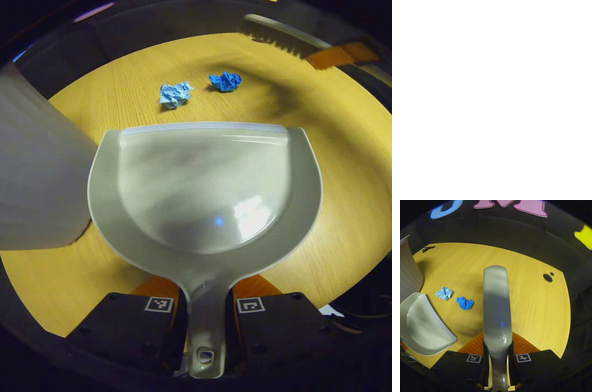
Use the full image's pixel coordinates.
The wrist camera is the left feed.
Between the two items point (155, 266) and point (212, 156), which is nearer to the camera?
point (155, 266)

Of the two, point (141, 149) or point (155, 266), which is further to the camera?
point (141, 149)

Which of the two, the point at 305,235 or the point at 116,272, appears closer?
the point at 305,235

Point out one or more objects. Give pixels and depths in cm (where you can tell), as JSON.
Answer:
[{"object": "white ribbed garbage bin", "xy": [14, 174]}, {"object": "grey dustpan", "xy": [205, 185], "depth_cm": 16.4}, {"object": "broom", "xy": [287, 39]}]

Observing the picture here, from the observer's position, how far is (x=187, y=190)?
6.47 inches

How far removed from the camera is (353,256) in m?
0.148

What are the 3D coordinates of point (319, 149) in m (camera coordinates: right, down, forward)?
(0.164, -0.072, 0.187)

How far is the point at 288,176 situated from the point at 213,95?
0.592 ft

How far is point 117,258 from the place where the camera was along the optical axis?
19.9cm

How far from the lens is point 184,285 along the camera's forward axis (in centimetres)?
10.5

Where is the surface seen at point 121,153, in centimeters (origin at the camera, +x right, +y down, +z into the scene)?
(-8.1, -5.2, 17.3)

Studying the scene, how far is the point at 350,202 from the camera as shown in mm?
165

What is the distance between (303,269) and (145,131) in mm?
249

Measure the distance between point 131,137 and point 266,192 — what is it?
6.03 inches

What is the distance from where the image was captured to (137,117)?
0.780 ft

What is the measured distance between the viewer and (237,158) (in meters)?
0.164

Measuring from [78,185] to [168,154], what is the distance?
11.3 cm

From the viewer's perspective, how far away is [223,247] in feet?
0.491
